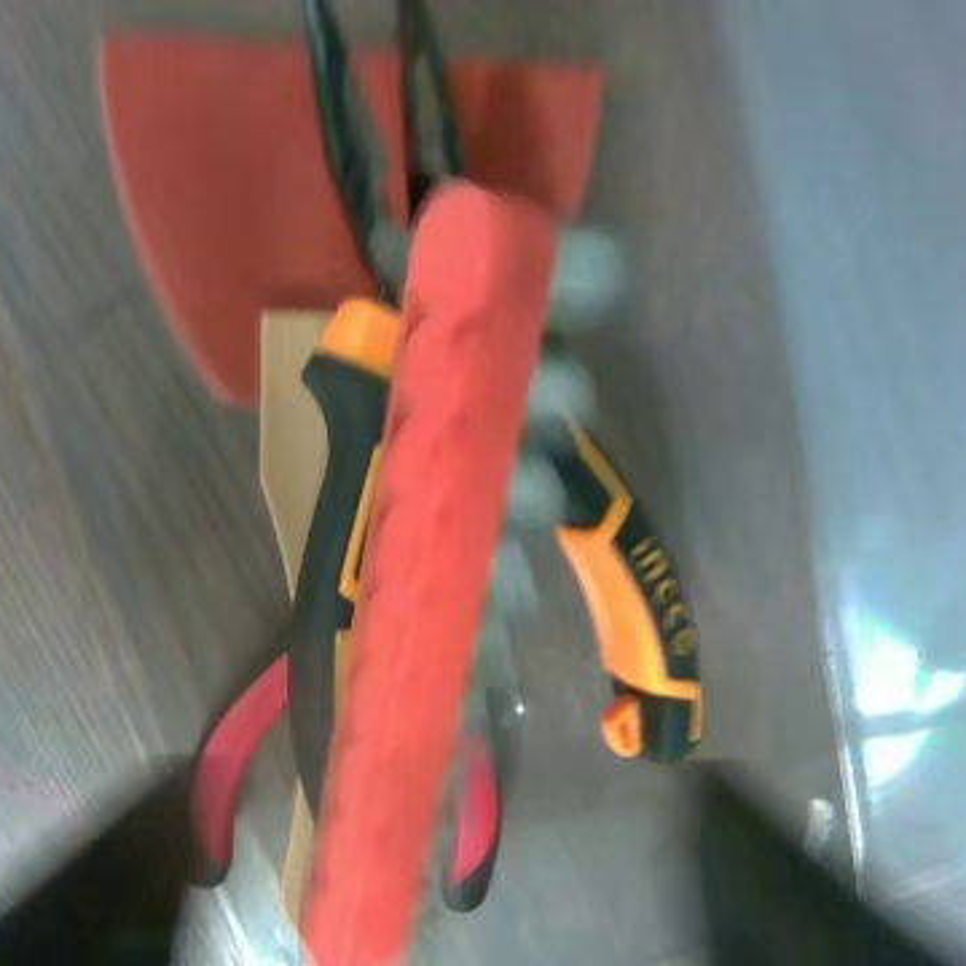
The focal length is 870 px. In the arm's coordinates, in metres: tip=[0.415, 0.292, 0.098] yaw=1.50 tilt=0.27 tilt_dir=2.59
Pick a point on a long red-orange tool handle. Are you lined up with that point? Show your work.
Long red-orange tool handle: at (430, 540)
Going straight down, the gripper lands at: (399, 642)
Error right in the image ≈ 0.005 m
Error up in the image ≈ 0.016 m
Image right, in the arm's axes = (cos(yaw), sin(yaw)) = (cos(1.50), sin(1.50)) = (0.071, 0.997)
Image up, in the arm's axes = (-sin(yaw), cos(yaw)) = (-0.997, 0.071)
Move = error right · image right + error up · image up = 0.005 · (0.071, 0.997) + 0.016 · (-0.997, 0.071) = (-0.016, 0.006) m
Goal = tip + move = (0.415, 0.292) + (-0.016, 0.006) = (0.399, 0.298) m
Distance to move = √((-0.016)² + 0.006²) = 0.017 m
Lined up (within 0.02 m)? 0.017 < 0.02, so yes
